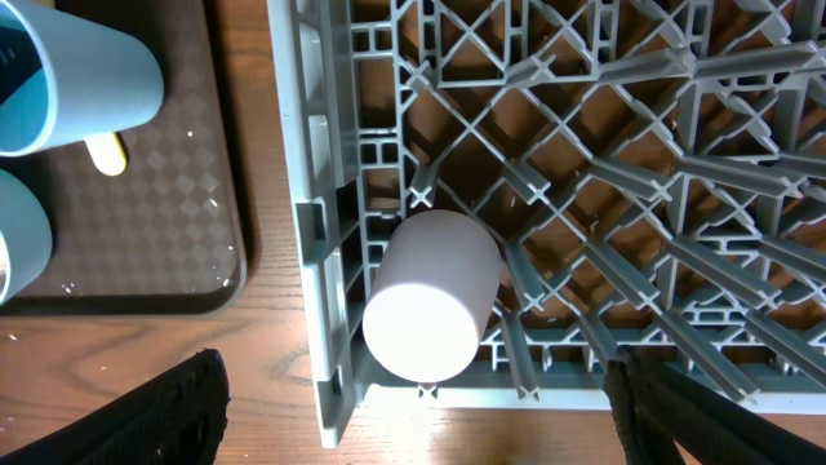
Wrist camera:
Vertically, in the tool's frame, how far is it from the tool tip's line to the light blue cup at (93,91)?
[1] 4.9 cm up
[2] 4.9 cm down
[1]
left or right to line up w/ the light blue cup at (93,91)?
[1] left
[2] right
[1]
